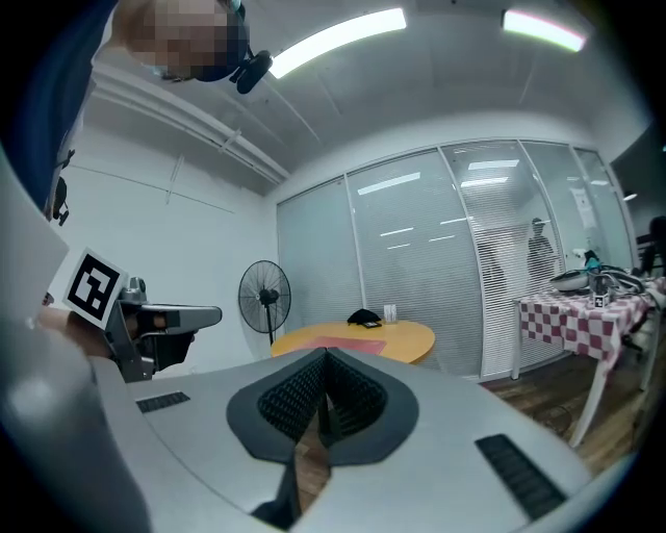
Q1. Is the spot at column 427, row 146 in front of the spot at column 382, row 132, as seen from the camera? True or false?
A1. True

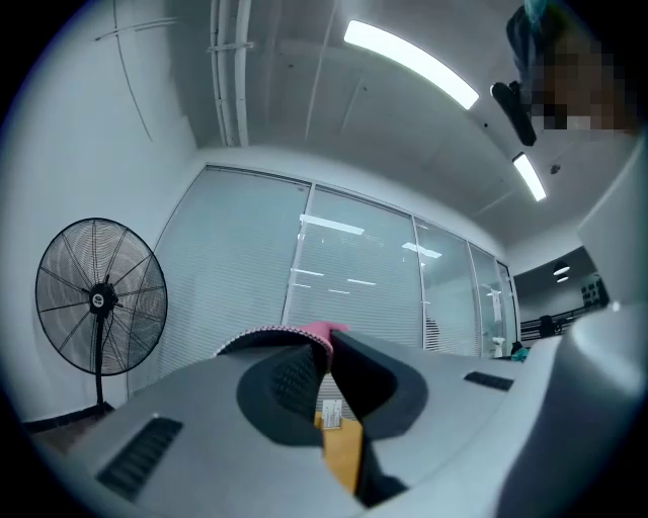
Q2. Is the spot at column 457, row 232 in front of the spot at column 207, row 199, as seen from the camera? True or false?
A2. False

